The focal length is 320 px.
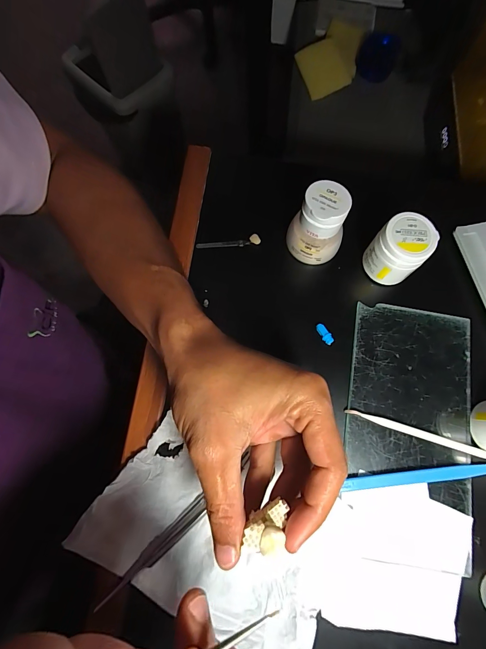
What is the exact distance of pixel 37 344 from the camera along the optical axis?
27.4 centimetres

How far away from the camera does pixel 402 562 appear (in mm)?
232

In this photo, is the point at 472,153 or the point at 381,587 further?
the point at 472,153

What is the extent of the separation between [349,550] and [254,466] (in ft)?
0.352

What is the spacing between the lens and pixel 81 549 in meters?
0.232

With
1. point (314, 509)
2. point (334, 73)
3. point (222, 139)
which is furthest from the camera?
point (222, 139)

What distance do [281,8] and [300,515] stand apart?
1027 millimetres

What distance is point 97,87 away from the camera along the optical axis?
93.0cm

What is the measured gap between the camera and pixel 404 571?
230mm

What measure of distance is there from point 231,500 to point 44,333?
21.1 cm

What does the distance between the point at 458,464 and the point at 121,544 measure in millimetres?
261

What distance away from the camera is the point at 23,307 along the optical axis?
0.249m

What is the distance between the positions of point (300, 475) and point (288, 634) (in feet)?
0.403

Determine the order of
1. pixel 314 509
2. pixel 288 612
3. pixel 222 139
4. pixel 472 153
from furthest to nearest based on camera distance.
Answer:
pixel 222 139 > pixel 472 153 > pixel 288 612 > pixel 314 509

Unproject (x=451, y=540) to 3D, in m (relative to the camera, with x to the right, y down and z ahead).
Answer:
(0.159, 0.164, 0.234)

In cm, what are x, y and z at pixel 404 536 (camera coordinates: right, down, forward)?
(12.4, 16.1, 23.7)

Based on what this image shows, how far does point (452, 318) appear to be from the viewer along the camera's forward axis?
0.276m

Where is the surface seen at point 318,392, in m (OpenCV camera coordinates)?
(0.043, 0.038, 0.177)

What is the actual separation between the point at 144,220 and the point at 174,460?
190 mm

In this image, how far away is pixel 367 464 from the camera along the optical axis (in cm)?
25.0

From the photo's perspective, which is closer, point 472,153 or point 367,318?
point 367,318

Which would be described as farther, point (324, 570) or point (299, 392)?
point (324, 570)

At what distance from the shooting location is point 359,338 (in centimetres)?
27.5
